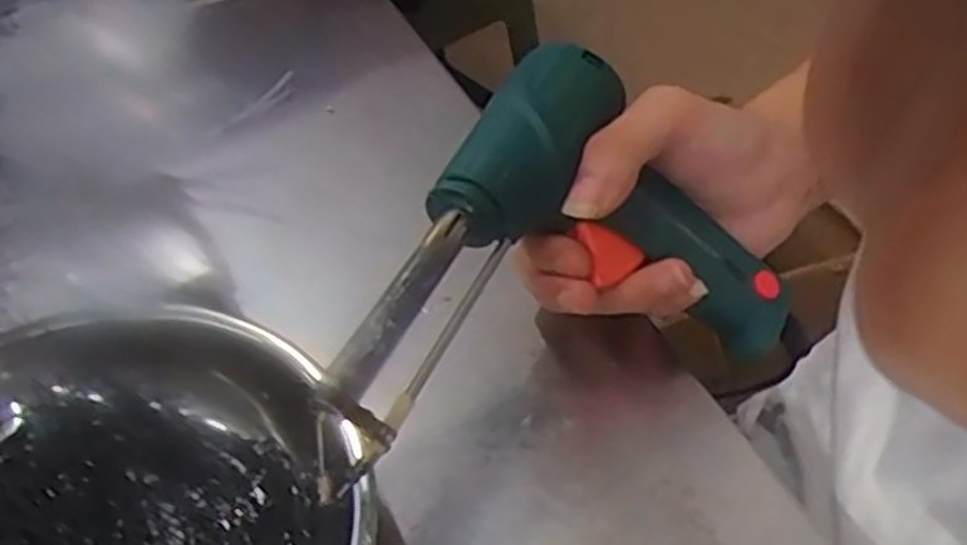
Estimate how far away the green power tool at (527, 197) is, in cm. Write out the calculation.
Opposite edges: (314, 465), (787, 301)
Actual span parallel to the image plane ≈ 17.0 cm
Span in pixels = √((787 − 314)² + (465 − 301)²) = 501 px
Focal length ≈ 910 px
Depth = focal length × actual span / span in pixels = 910 × 17.0 / 501 = 30.9 cm
